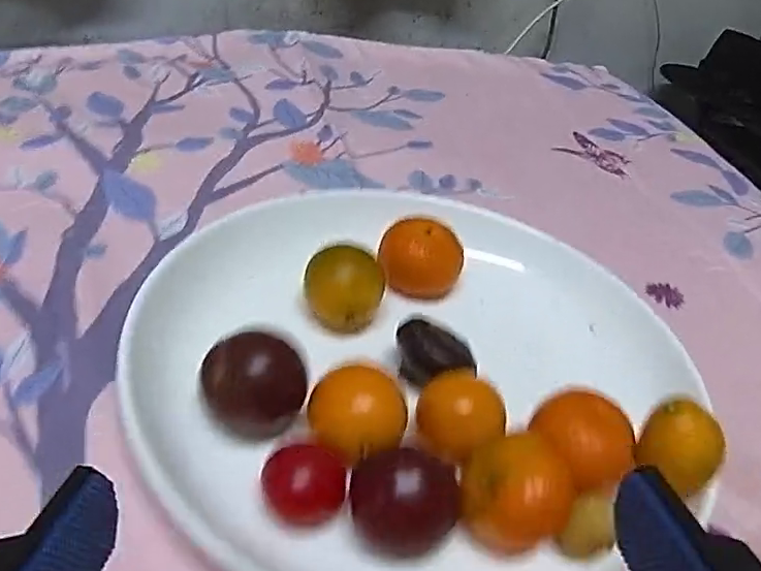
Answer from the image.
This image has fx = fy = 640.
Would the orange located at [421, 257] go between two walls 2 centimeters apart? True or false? False.
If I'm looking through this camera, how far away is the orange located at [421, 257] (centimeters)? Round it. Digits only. 32
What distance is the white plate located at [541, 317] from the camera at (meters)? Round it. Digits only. 0.33
